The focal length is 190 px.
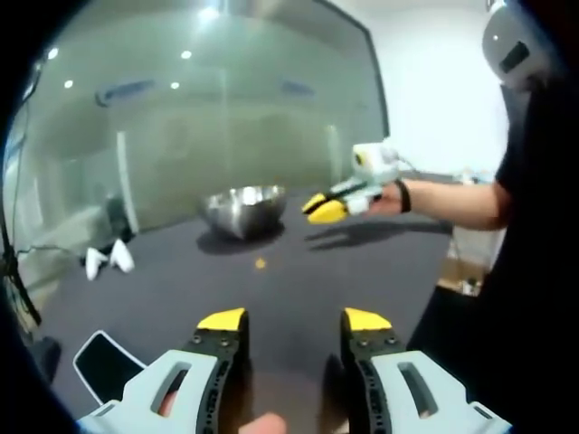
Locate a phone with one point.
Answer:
(105, 366)

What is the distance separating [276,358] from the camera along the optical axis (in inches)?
5.40

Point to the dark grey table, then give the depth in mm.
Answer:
(299, 272), 268 mm

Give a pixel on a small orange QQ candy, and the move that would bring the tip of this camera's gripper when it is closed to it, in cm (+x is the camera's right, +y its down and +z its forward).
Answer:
(260, 263), offset (-5.4, 2.0, 17.6)

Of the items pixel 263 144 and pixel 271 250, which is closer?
pixel 271 250

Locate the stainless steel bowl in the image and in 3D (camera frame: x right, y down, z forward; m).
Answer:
[243,211], at (-0.090, -0.015, 0.330)

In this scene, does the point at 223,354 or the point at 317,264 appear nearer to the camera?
the point at 223,354

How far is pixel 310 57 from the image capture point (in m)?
0.781

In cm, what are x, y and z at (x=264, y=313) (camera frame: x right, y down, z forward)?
(-3.4, 10.5, 19.5)

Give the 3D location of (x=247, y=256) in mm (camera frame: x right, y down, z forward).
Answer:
(-84, 65, 327)

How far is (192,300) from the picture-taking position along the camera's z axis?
8.43 inches

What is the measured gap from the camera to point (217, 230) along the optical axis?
1.200 ft

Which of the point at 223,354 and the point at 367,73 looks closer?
the point at 223,354

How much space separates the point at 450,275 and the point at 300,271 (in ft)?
4.418

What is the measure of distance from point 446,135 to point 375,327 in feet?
5.581

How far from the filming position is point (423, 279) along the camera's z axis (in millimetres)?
208

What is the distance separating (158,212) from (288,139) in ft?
2.059

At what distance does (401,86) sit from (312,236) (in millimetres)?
1699

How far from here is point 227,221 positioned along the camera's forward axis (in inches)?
13.38

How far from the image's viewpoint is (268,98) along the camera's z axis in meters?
0.711

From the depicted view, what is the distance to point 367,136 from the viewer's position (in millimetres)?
1219
